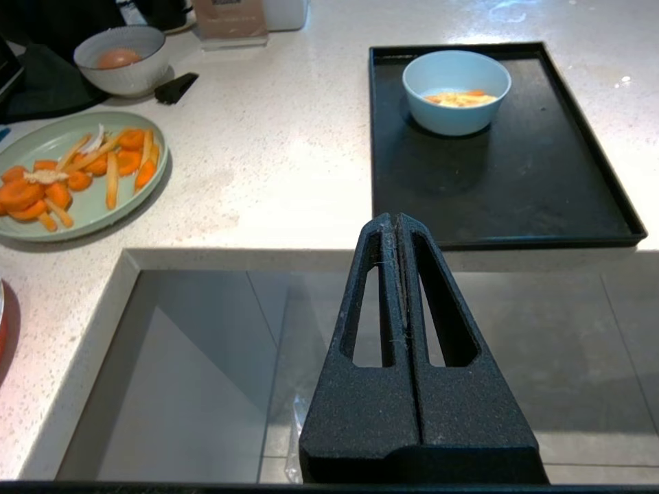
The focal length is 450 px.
Compare the depth of the spot at pixel 215,300 and the spot at pixel 49,167. Which is farther? Reply in plain English. -> Between the spot at pixel 215,300 and the spot at pixel 49,167, the greater distance from the camera belongs to the spot at pixel 215,300.
Of the two, the dish seen at 456,90 and the spot at pixel 445,238, which is closest to the camera? Reply in plain English. -> In this photo, of the dish seen at 456,90 and the spot at pixel 445,238, the one closer to the camera is the spot at pixel 445,238.
Is the spot at pixel 641,249 located more distant from the camera compared to the spot at pixel 62,101? -> no
Q: distance between the spot at pixel 445,238 and the dish seen at 456,90? Roughly is fine. Reply in plain English. -> Taking depth into account, the spot at pixel 445,238 and the dish seen at 456,90 are 24 cm apart.
Guess how far the spot at pixel 12,394 is from the lens. Roughly is fine. Reply in plain English. -> Seen from the camera, the spot at pixel 12,394 lies at a depth of 36 cm.
The spot at pixel 62,101 from the spot at pixel 12,394, distance? Roughly is fine. Reply in plain English. -> The spot at pixel 62,101 and the spot at pixel 12,394 sit about 39 cm from each other.
The spot at pixel 411,139 is how far from the camera? Roughly is fine. Reply in plain English. -> The estimated depth of the spot at pixel 411,139 from the camera is 52 cm.
